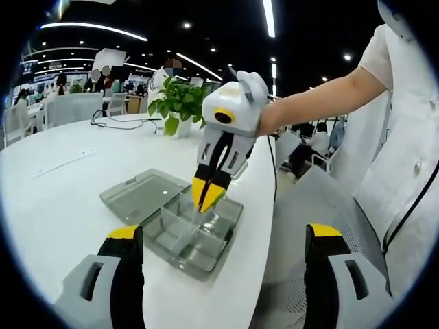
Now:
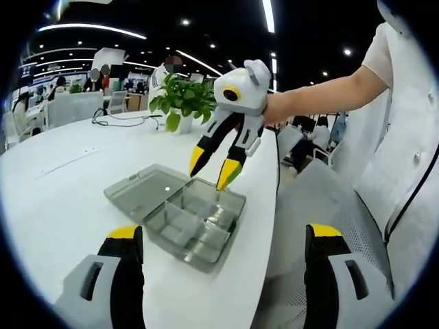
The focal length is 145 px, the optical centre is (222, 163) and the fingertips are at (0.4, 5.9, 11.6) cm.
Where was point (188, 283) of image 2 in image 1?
[184, 290]
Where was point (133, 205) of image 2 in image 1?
[129, 210]
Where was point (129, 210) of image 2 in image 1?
[126, 215]
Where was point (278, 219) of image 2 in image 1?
[276, 226]
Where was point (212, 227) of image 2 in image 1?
[208, 235]
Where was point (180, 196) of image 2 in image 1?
[176, 202]
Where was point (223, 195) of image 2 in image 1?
[219, 203]
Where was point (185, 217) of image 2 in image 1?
[181, 224]
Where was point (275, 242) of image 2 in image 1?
[272, 248]
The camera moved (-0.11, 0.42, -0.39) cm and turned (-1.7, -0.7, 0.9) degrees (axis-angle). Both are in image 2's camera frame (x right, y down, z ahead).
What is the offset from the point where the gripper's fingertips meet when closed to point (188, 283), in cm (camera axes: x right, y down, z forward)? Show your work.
In image 1: (184, 290)
Lens distortion: too large to triangulate
Depth ≈ 13.8 cm
Right of the camera ≈ -4.5 cm
Down from the camera ≈ 16.0 cm
Offset = (right, down, depth) - fingertips = (-4.5, 16.0, 13.8) - (0.4, 5.9, 11.6) = (-4.9, 10.1, 2.2) cm
If I closed now, would that point be between the fingertips? no
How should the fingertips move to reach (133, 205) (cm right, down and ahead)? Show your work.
In image 1: (129, 210)
Lens distortion: too large to triangulate
Depth ≈ 20.3 cm
Right of the camera ≈ -15.1 cm
Down from the camera ≈ 7.1 cm
Offset = (right, down, depth) - fingertips = (-15.1, 7.1, 20.3) - (0.4, 5.9, 11.6) = (-15.5, 1.2, 8.7) cm
If I closed now, would that point be between the fingertips? no
